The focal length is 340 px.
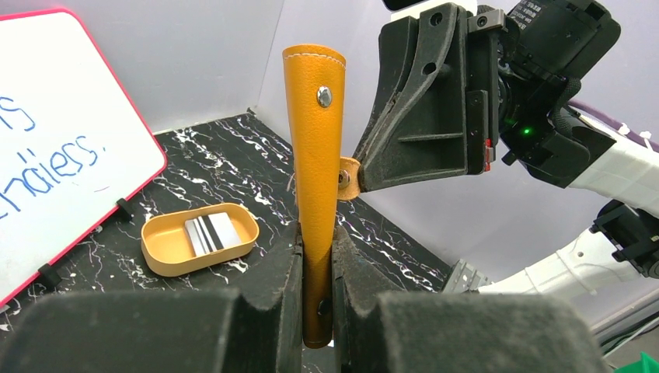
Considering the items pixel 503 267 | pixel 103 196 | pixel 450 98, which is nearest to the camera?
pixel 450 98

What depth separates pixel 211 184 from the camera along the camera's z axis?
71.9cm

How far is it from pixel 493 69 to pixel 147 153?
2.000 ft

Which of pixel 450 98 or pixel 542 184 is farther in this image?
pixel 542 184

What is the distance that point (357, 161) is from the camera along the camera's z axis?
171 millimetres

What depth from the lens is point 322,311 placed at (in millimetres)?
115

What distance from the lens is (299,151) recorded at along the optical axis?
0.364 feet

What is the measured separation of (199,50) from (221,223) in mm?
416

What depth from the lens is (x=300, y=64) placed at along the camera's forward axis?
0.346 feet

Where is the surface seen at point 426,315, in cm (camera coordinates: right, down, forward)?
(1.0, 1.2, 3.2)

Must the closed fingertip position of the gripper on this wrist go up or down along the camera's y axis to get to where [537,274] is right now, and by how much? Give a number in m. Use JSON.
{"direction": "down", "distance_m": 0.106}

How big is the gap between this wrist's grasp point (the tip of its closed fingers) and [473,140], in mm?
117

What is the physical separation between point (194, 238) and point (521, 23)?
1.753ft

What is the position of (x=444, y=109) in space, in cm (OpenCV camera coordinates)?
(7.3, -4.9, 20.2)

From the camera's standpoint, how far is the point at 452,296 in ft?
0.11

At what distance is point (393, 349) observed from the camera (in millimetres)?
34

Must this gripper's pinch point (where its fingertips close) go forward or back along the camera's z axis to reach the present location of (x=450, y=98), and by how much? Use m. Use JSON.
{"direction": "forward", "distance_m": 0.050}

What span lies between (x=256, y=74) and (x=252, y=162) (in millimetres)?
290

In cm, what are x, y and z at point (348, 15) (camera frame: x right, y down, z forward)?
(5.9, -40.6, 78.2)

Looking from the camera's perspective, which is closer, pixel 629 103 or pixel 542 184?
pixel 629 103

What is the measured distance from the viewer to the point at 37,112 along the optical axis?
46.8cm

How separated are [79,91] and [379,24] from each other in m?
0.60

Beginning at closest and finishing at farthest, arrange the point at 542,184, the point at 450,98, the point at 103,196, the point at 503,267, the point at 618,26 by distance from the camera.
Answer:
the point at 450,98 → the point at 618,26 → the point at 103,196 → the point at 542,184 → the point at 503,267

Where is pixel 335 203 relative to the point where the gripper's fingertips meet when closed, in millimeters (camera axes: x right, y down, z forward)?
(6, -13, -32)

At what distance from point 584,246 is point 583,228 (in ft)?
0.87

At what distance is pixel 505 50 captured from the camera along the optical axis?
23.2 cm

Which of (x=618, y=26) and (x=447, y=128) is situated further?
(x=618, y=26)
